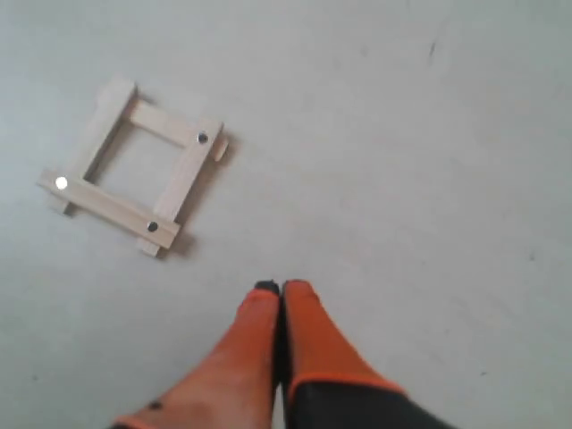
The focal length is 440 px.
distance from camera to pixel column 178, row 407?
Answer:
6.3 cm
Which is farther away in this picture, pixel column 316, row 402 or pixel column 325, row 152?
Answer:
Pixel column 325, row 152
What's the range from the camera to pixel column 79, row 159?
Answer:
33.8 cm
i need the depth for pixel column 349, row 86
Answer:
36.3 cm
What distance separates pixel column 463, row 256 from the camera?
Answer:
32.4 cm
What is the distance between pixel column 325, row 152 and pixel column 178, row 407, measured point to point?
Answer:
29.5 cm
